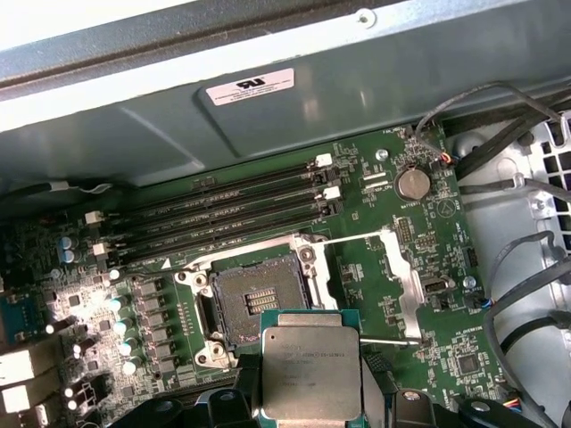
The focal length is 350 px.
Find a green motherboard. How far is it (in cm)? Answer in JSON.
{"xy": [371, 193], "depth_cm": 23.1}
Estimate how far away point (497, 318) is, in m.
0.236
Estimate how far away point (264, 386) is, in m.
0.146
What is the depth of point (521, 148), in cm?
24.6
